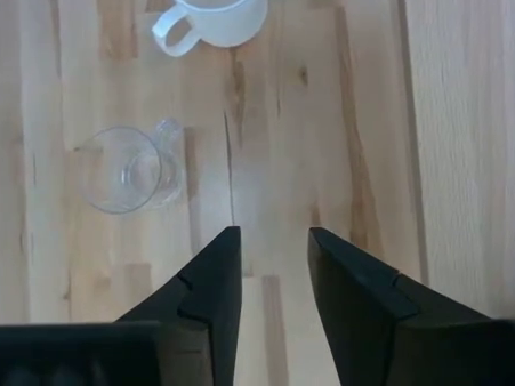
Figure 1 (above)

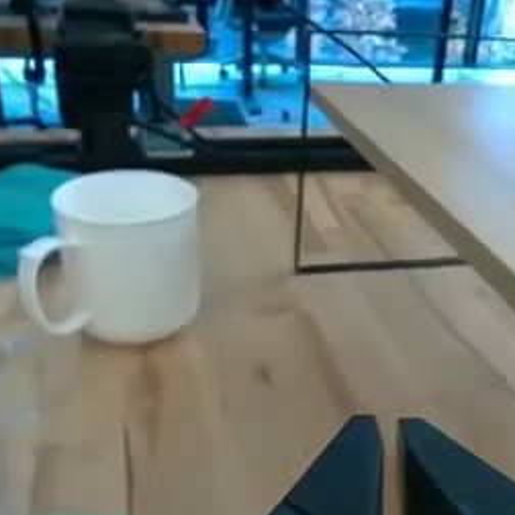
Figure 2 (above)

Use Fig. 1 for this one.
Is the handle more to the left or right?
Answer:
Left.
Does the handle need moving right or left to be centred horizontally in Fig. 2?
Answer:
Right.
